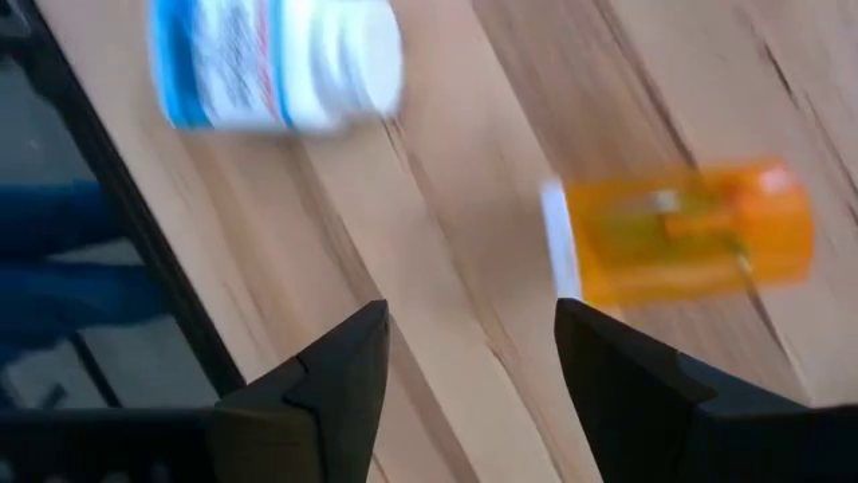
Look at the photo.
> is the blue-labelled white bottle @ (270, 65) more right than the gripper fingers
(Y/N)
N
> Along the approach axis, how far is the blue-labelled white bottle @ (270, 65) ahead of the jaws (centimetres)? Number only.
5.5
